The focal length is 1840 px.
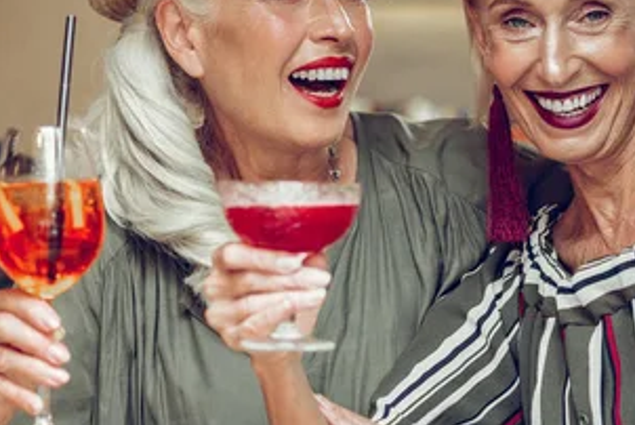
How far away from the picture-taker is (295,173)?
102 inches

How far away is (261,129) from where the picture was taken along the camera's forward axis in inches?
98.3

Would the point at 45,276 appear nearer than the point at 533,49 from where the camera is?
Yes

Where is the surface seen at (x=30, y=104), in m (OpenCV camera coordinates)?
(-1.04, -0.39, 6.72)

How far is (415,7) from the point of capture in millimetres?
5998

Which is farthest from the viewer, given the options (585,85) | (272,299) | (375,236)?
(375,236)

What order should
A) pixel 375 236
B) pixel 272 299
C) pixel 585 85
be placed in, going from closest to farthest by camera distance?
pixel 272 299, pixel 585 85, pixel 375 236

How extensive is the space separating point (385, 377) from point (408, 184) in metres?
0.38

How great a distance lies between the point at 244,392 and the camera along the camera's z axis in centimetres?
254

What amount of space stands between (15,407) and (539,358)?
25.7 inches

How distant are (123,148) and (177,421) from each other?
1.29ft

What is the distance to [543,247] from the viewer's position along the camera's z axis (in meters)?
2.38

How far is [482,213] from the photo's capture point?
2689mm

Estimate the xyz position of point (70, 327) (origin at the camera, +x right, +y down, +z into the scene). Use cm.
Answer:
(-33, 15, 249)

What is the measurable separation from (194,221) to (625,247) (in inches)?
23.7

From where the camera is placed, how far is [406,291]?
2606 mm

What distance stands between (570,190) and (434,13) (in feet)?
11.3

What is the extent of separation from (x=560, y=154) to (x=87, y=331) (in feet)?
2.33

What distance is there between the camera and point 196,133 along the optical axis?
8.87 ft

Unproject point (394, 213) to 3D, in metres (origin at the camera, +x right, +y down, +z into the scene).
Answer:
(0.11, 0.00, 2.67)

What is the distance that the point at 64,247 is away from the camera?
183 cm

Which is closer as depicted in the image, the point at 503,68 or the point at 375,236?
the point at 503,68
